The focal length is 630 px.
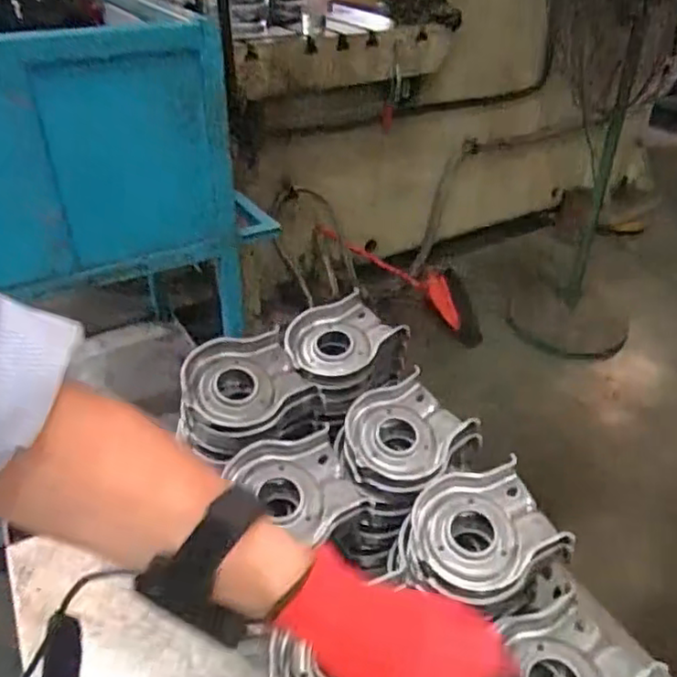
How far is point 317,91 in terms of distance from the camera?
1767 mm

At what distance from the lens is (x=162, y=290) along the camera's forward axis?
1.983m

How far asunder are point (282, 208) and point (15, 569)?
5.254 ft

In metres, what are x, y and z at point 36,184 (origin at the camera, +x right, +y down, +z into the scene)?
(-0.528, -0.270, 1.109)

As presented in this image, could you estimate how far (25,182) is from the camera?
1.105 meters

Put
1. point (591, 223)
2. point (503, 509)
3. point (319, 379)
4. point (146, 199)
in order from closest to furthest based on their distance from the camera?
point (503, 509)
point (319, 379)
point (146, 199)
point (591, 223)

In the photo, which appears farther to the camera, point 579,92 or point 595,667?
point 579,92

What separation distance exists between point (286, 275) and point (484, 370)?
0.772 metres

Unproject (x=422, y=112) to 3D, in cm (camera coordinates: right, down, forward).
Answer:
(30.4, -81.9, 228.8)

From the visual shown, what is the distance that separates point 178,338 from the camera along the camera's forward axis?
6.601 ft

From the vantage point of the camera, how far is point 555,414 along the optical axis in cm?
209.5

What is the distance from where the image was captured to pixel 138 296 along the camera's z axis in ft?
6.559

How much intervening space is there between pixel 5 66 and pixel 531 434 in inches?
70.13

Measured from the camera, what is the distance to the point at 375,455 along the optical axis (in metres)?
0.618

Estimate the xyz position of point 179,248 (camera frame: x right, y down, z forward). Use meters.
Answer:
(-0.306, -0.174, 1.222)

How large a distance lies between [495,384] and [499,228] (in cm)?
75.5

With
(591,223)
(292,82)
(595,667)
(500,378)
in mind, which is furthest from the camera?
(591,223)

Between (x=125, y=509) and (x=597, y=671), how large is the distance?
1.275 feet

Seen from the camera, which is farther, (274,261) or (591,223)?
(591,223)

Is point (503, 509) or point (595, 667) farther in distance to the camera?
point (503, 509)

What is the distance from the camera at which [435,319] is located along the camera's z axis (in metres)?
2.302

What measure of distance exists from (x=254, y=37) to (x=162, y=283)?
2.513 feet

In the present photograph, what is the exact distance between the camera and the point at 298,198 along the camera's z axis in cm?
210.8
